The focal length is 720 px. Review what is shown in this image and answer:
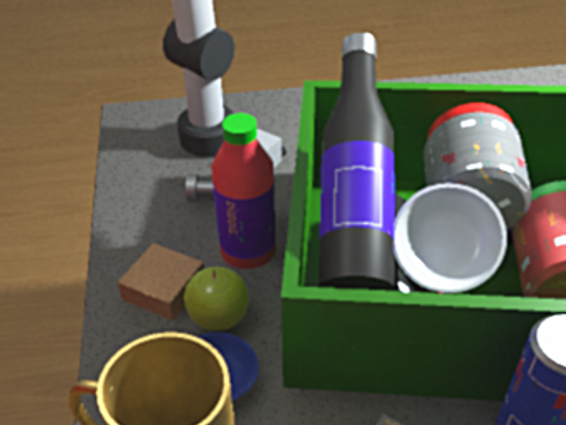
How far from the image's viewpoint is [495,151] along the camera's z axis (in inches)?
25.36

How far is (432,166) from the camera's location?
2.215ft

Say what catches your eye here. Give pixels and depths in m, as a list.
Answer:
- can (550, 389): 0.487 m
- jar (480, 158): 0.638 m

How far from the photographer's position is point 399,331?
55.5 centimetres

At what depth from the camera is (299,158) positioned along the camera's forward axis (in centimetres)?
66.6

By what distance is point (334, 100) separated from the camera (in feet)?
2.50

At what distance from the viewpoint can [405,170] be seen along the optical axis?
81.5 centimetres

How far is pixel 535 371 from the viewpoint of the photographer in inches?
19.30

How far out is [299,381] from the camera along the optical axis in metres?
0.61
